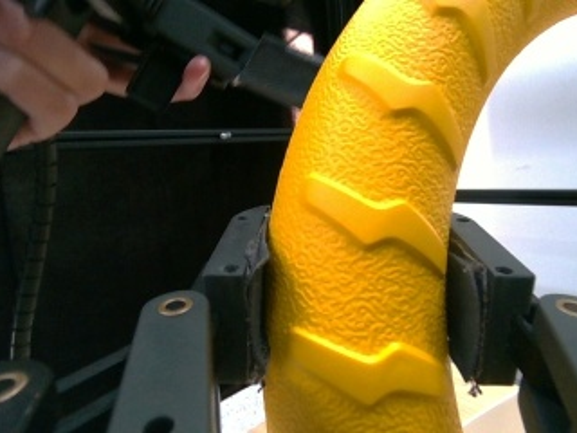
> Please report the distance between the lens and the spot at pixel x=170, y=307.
7 cm
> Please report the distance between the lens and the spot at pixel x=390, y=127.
7 cm
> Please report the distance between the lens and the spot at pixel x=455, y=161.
7 cm
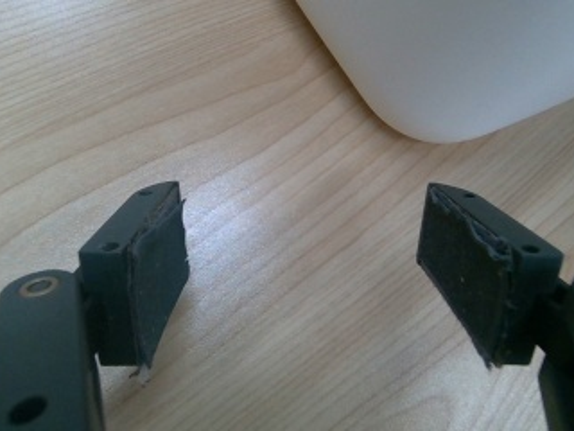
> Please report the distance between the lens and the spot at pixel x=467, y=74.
12 cm
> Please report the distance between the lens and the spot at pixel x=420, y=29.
12 cm
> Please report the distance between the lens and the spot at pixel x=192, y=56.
15 cm
